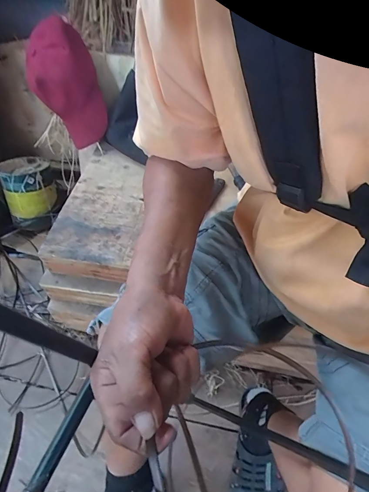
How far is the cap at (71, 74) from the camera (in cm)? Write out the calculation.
Opposite edges: (38, 23), (92, 144)
True size ~ 32.1 cm
Size in the image = sqrt((92 - 38)**2 + (144 - 23)**2) = 133 px
Focal length ~ 310 px
Depth = focal length * true size / size in the image = 310 * 32.1 / 133 = 74.8 cm
